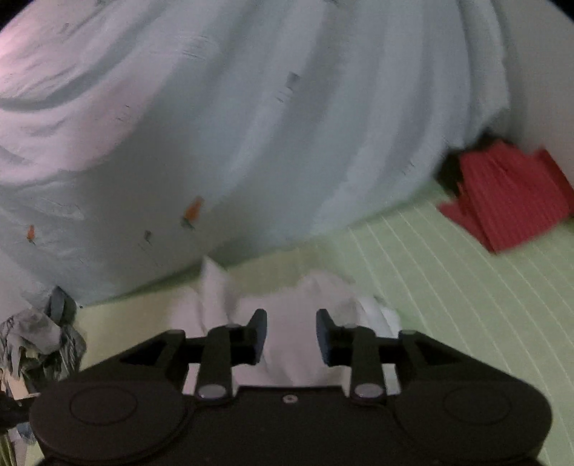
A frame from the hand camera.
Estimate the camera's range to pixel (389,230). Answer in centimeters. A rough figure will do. 48
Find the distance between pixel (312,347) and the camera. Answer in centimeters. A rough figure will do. 32
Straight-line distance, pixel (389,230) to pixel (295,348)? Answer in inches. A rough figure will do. 11
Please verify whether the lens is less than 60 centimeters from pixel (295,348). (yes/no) Yes.
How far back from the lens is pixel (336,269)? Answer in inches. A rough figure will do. 17
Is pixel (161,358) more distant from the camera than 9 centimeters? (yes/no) No.
